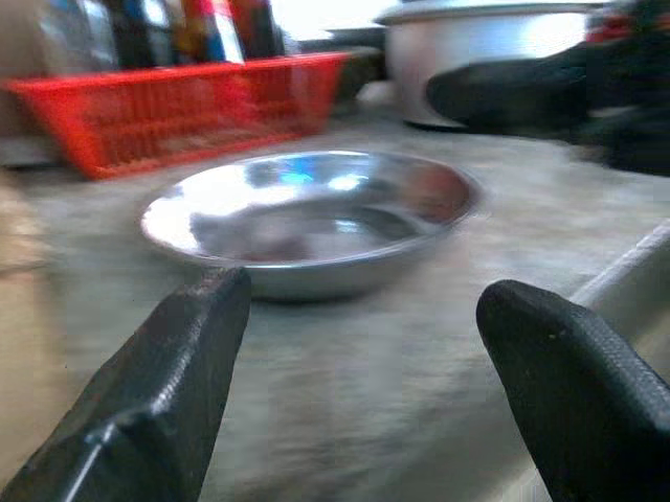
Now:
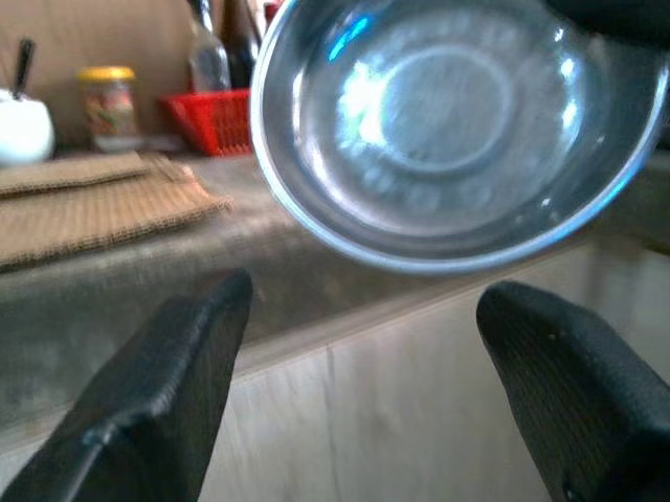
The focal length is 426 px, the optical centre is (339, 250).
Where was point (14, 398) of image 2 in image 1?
out of view
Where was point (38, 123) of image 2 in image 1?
out of view
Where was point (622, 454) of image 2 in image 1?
on the gripper
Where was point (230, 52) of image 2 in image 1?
[115, 9]
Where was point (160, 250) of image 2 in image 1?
out of view
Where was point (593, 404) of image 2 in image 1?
on the gripper
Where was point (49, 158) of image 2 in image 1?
out of view
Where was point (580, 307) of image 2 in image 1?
on the gripper
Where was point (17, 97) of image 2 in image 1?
out of view
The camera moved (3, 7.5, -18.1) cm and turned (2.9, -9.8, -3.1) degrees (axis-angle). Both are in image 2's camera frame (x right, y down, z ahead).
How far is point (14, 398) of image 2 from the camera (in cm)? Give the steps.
Match in image 1: out of view, so can't triangulate
Estimated depth ≈ 23.4 cm
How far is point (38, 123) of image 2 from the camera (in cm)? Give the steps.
Match in image 1: out of view, so can't triangulate
Estimated depth ≈ 57.2 cm
